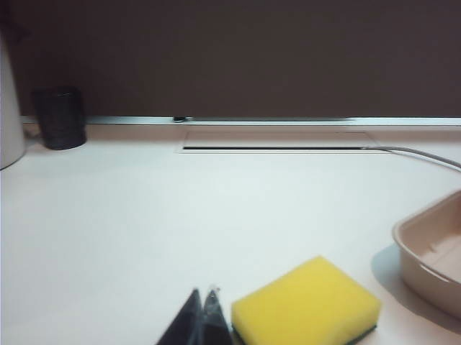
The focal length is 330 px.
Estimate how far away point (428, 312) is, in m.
0.29
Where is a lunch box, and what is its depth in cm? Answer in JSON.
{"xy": [432, 251], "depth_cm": 35.7}
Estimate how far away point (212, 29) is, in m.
0.61
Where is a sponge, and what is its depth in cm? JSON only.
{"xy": [307, 302], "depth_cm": 25.4}
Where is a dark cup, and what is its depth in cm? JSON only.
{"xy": [61, 117], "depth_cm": 55.4}
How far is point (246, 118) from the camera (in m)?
0.70
